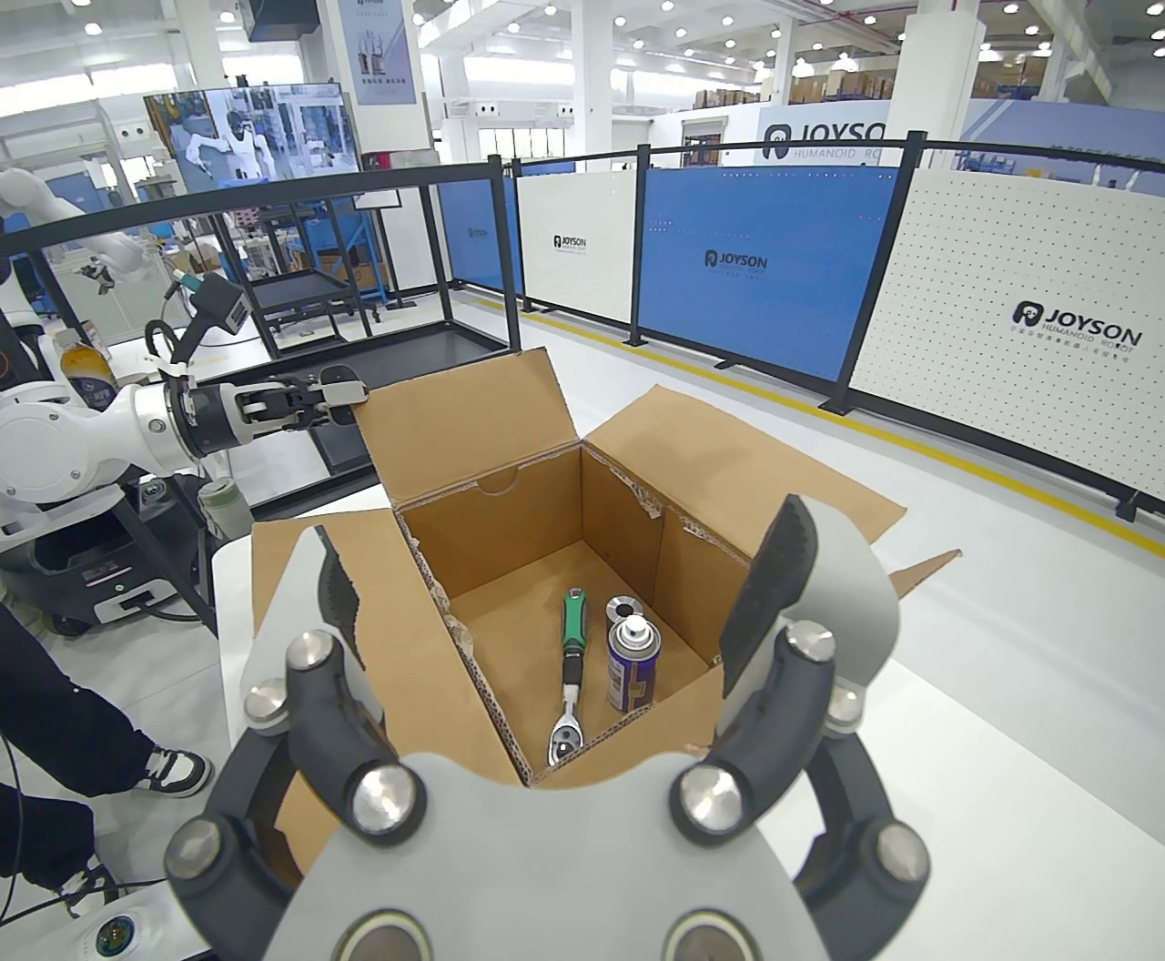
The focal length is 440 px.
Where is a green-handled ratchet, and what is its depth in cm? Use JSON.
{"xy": [568, 735], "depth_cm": 37.8}
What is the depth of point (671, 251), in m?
2.73
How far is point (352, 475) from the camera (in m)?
1.17
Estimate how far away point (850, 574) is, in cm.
7.8
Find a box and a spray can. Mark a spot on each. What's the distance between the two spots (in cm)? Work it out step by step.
Box: at (507, 511), depth ≈ 50.8 cm
Spray can: at (633, 642), depth ≈ 35.2 cm
Offset across the image ≈ 15.1 cm
Depth offset = 50.8 − 35.2 = 15.6 cm
Distance = √(offset across the image² + depth offset²) = √(15.1² + 15.6²) = 21.7 cm
